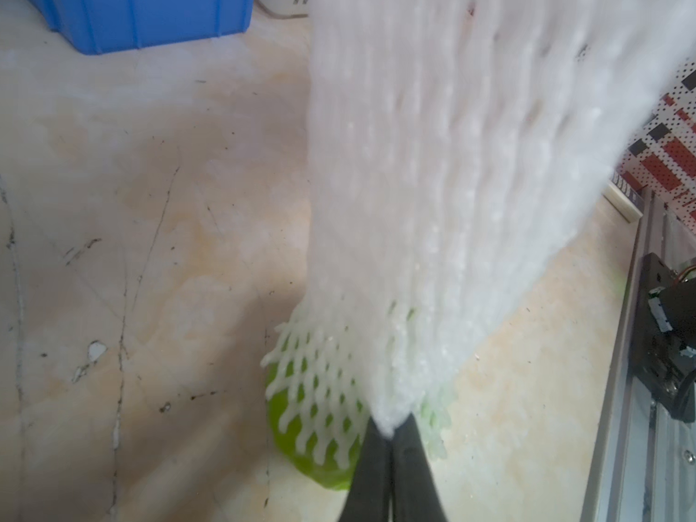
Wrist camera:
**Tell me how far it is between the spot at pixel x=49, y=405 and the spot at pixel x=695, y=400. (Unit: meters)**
0.477 meters

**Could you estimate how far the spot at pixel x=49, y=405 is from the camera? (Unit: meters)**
0.132 meters

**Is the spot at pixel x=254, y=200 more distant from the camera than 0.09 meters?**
yes

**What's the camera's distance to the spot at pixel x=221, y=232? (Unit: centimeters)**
18.2 centimeters

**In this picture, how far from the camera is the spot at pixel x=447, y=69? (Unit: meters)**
0.048 meters

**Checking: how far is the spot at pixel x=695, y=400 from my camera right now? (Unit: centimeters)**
26.7 centimeters

